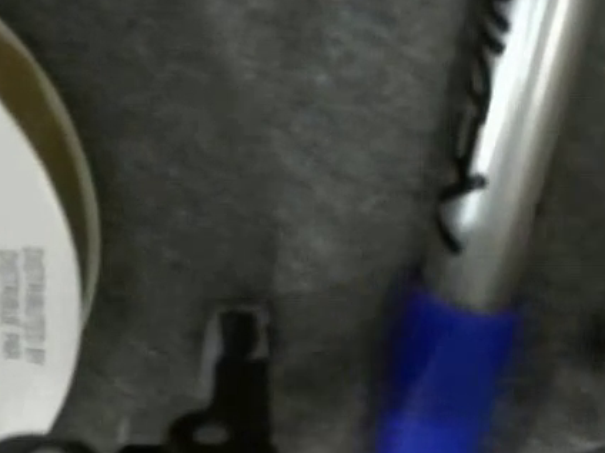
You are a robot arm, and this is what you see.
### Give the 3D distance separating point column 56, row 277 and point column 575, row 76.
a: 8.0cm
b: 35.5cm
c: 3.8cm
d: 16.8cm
a

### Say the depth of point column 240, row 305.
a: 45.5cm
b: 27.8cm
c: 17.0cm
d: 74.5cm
c

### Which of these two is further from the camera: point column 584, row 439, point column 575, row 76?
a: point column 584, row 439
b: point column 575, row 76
a

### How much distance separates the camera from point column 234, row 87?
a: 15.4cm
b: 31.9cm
a

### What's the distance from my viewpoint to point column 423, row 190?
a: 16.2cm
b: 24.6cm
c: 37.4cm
a

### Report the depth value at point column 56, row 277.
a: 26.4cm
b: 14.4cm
b

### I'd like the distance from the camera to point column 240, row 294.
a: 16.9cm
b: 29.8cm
a

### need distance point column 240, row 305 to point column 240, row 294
0.2cm.

